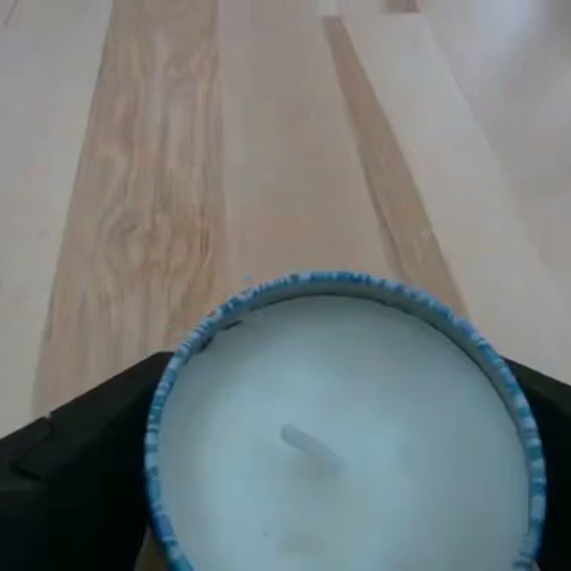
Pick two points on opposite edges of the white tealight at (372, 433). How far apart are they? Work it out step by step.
Actual size ≈ 5.8 cm
Endpoints: (160, 433), (516, 433)
Size in the image = 516 - 160 = 356 px
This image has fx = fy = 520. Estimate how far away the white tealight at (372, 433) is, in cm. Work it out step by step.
Distance from the camera = focal length × actual size / size in the image = 520 × 5.8 / 356 = 8.5 cm
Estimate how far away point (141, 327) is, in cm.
14.0
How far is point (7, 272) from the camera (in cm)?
15.0
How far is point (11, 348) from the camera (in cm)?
13.5
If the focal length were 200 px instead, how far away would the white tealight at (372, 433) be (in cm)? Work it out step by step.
Distance from the camera = focal length × actual size / size in the image = 200 × 5.8 / 356 = 3.3 cm
